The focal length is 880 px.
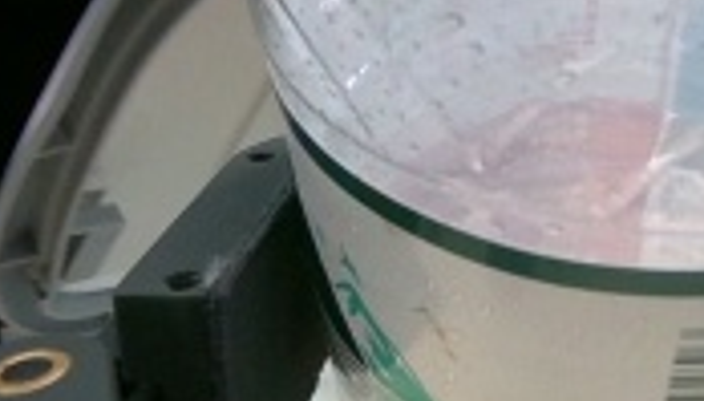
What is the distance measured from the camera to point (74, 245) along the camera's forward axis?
0.215 m

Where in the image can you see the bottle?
[629, 253]

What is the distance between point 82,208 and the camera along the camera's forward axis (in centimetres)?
20.4

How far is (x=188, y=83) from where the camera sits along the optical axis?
187mm

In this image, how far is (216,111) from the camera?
20.6 centimetres
